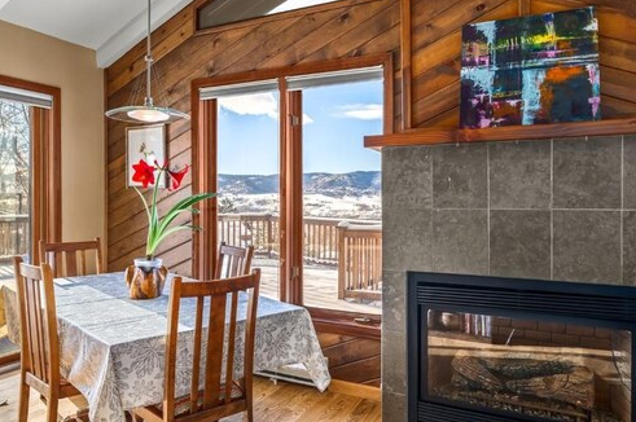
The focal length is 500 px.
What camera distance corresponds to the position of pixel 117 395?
5.72 ft

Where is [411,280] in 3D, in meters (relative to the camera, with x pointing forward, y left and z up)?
(2.67, -0.49, -0.37)

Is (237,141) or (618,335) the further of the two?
(237,141)

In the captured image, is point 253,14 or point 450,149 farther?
point 253,14

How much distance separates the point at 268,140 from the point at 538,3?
6.11ft

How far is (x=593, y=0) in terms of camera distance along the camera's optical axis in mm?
2531

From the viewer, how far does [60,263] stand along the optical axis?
10.5 feet

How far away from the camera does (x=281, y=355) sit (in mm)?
2272

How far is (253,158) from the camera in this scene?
12.2 ft

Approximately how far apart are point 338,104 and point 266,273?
1322mm

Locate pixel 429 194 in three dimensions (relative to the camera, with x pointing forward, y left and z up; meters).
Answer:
(2.62, -0.57, 0.08)

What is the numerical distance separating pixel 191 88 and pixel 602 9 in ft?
8.93

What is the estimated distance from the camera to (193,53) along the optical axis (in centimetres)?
387

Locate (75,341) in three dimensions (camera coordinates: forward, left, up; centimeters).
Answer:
(199, 100, -54)

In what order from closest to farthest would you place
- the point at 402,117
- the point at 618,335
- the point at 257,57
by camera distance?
1. the point at 618,335
2. the point at 402,117
3. the point at 257,57

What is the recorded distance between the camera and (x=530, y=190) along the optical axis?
7.95 ft

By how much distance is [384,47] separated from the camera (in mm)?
3164

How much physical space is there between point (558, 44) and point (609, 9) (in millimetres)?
300

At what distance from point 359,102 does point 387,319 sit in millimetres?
1427

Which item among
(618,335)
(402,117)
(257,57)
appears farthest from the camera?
(257,57)

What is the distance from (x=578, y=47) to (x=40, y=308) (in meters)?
2.72

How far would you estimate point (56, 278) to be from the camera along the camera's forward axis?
3.01 meters
